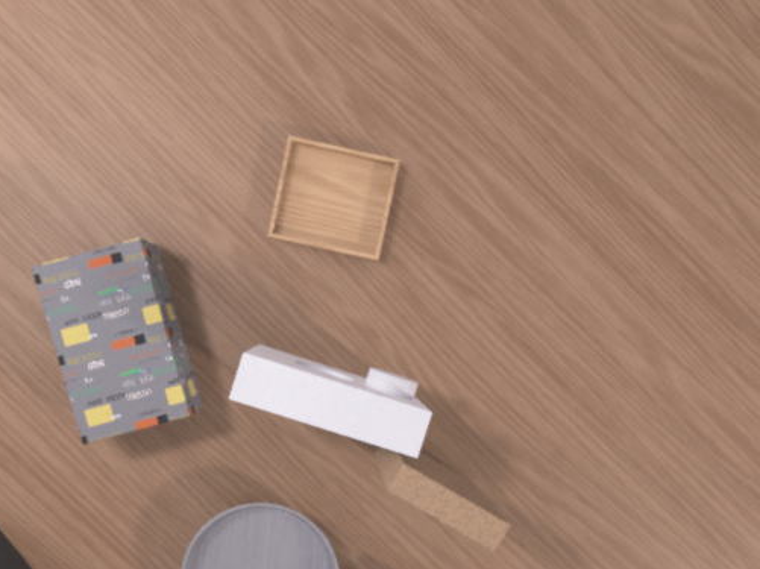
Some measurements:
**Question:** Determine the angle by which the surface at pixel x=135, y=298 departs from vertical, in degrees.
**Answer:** Around 90 degrees

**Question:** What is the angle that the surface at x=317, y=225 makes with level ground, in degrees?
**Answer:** Around 0 degrees

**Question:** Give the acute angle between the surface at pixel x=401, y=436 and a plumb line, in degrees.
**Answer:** Around 90 degrees

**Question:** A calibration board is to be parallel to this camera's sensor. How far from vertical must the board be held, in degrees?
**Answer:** Around 85 degrees

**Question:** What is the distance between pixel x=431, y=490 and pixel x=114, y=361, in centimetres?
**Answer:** Around 25.2 cm

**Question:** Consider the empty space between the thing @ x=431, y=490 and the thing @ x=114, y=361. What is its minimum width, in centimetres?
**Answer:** Around 15.0 cm

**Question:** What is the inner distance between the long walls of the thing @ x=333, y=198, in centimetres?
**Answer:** Around 7.6 cm

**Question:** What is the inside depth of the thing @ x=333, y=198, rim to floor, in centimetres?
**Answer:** Around 1.0 cm

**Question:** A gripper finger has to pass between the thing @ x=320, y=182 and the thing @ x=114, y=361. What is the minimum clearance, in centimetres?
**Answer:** Around 9.0 cm

